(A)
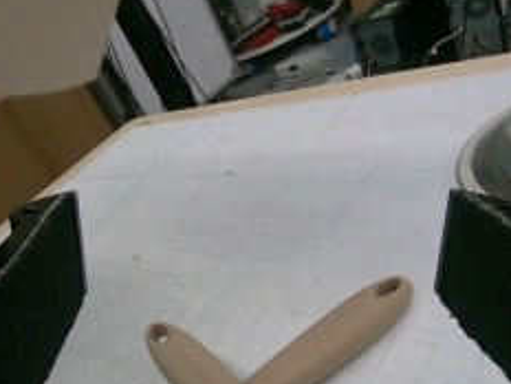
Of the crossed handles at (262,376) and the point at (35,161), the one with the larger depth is the point at (35,161).
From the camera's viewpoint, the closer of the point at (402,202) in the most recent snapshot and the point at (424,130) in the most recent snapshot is the point at (402,202) in the most recent snapshot.
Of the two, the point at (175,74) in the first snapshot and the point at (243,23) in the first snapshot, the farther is the point at (243,23) in the first snapshot.
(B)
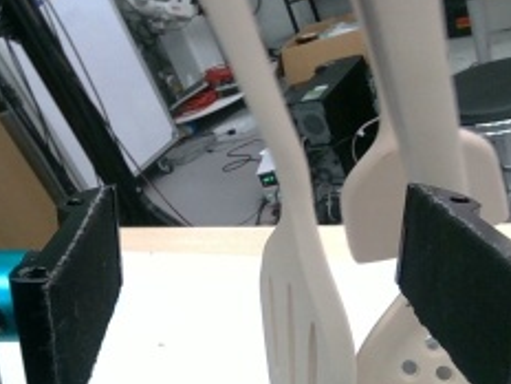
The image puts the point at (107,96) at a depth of 233 cm.
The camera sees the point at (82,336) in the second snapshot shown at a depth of 8 cm.
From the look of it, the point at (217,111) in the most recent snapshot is 303 cm from the camera.
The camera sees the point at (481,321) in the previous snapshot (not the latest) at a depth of 9 cm.
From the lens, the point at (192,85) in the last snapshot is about 310 cm away.
